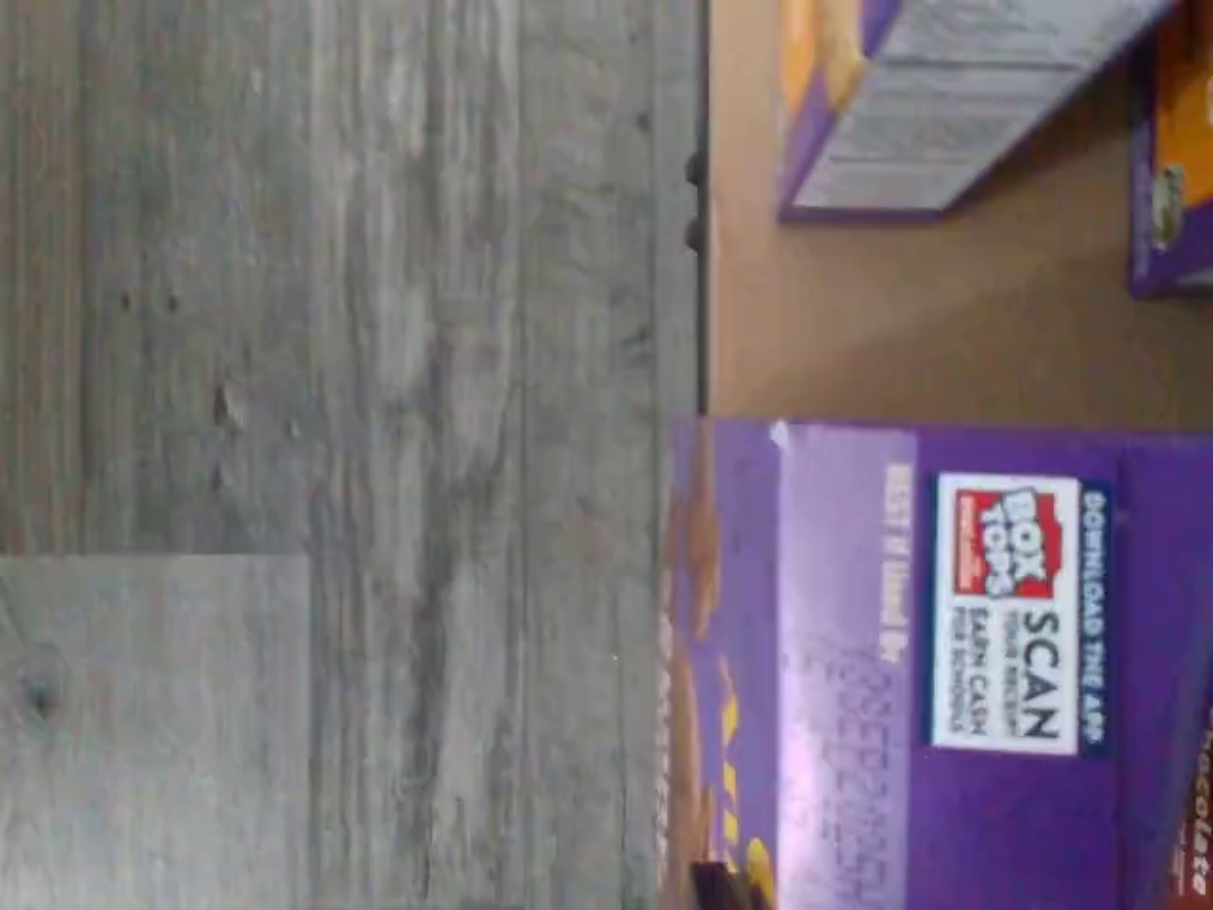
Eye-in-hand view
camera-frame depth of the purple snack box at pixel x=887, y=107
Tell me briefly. About 232 millimeters from the camera.
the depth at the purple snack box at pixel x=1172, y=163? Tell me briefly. 307 millimeters, roughly.
